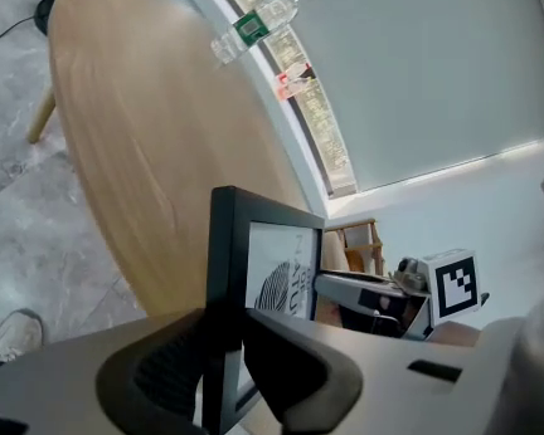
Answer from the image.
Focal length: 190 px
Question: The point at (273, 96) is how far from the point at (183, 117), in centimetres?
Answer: 104.0 centimetres

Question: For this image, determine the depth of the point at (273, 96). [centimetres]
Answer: 104.9 centimetres

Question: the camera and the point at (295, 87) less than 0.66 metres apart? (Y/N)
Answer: N

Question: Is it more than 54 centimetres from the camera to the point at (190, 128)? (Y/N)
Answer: N

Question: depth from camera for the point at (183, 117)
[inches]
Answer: 8.3 inches

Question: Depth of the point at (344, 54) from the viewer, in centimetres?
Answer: 102.1 centimetres

